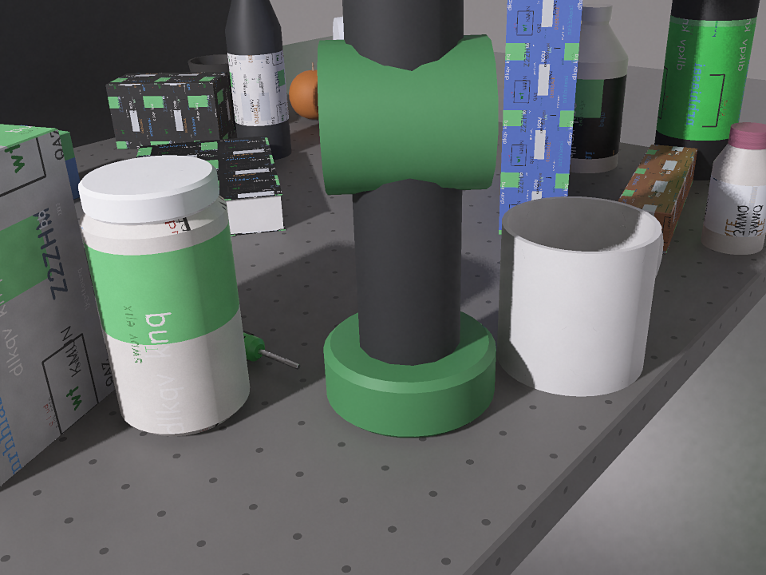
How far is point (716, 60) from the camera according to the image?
2.349 ft

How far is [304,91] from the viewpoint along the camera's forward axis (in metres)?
0.99

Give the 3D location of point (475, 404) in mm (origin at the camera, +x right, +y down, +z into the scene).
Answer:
(49, 62, 415)

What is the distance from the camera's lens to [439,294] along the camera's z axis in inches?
15.68

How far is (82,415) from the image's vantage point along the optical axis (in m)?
0.44

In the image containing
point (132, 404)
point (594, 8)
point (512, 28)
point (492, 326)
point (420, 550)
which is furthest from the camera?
point (594, 8)

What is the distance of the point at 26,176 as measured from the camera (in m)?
0.38

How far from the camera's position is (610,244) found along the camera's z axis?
0.48 metres

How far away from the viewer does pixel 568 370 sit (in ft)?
1.43

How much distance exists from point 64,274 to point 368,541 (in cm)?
21.1

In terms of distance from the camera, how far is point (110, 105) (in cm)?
91.0

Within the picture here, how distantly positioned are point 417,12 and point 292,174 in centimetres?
49.7

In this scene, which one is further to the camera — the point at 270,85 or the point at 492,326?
the point at 270,85

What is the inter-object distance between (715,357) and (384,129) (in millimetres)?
1777

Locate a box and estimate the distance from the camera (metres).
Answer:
(662,185), 0.655 metres

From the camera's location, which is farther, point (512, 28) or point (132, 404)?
point (512, 28)

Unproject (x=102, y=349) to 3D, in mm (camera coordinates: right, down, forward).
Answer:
(-161, 35, 447)

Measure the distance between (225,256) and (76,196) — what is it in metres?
0.45
